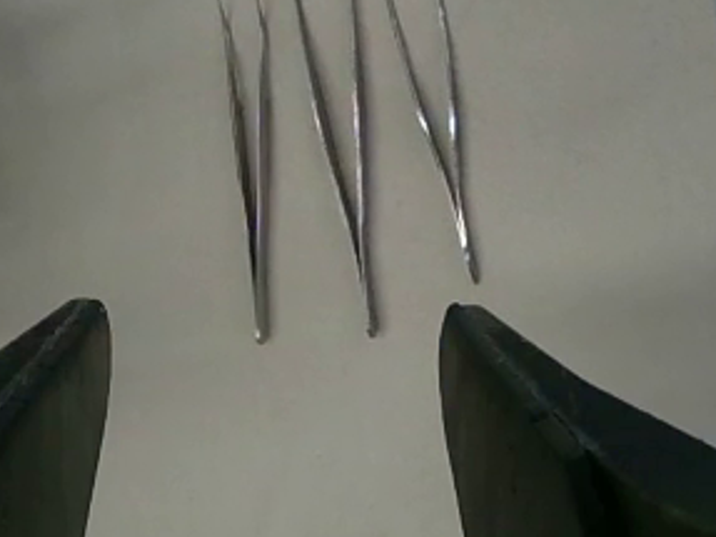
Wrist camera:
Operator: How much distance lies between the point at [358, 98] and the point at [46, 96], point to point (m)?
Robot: 0.119 metres
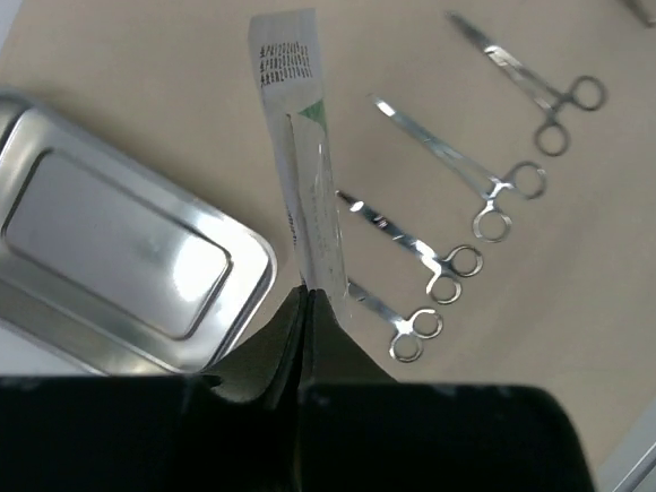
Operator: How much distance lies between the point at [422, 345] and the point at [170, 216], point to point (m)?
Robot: 0.231 metres
